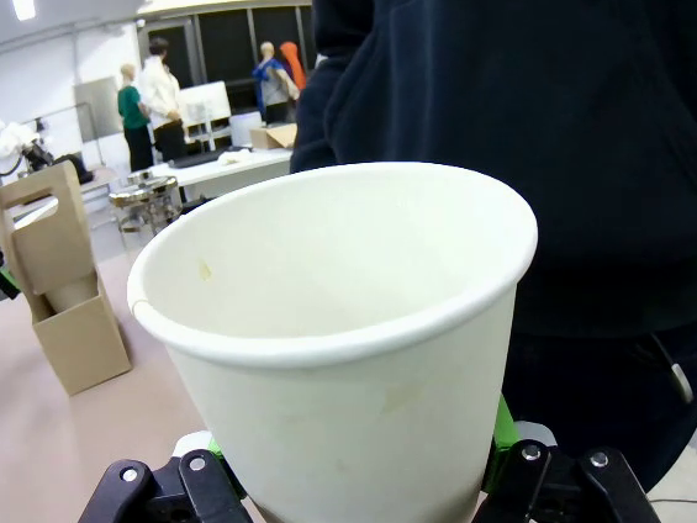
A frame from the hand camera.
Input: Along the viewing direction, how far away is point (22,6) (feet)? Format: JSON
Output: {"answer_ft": 10.4}
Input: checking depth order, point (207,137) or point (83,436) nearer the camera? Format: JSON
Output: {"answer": "point (83,436)"}
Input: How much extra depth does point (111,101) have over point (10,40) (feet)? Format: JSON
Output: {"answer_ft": 4.2}
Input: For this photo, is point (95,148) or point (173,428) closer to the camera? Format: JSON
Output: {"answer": "point (173,428)"}
